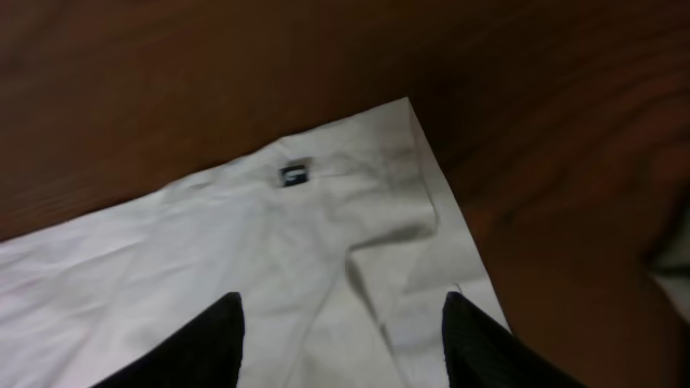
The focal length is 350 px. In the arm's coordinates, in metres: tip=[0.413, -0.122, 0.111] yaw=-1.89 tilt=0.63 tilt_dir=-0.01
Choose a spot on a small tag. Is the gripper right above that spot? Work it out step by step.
Small tag: pixel (295, 172)
Where the gripper would land: (385, 284)
Gap right in the picture ≈ -0.055 m
Gap up in the picture ≈ 0.067 m
Picture right, in the arm's axes = (cos(yaw), sin(yaw)) = (cos(-1.89), sin(-1.89)) = (-0.314, -0.949)
Picture up, in the arm's axes = (-sin(yaw), cos(yaw)) = (0.949, -0.314)
Move = gap right × picture right + gap up × picture up = -0.055 × (-0.314, -0.949) + 0.067 × (0.949, -0.314) = (0.081, 0.031) m
Goal = tip + move = (0.413, -0.122) + (0.081, 0.031) = (0.494, -0.091) m
Distance to move = √(0.081² + 0.031²) = 0.087 m
Lined up (within 0.02 m)? 0.087 ≥ 0.02, so no
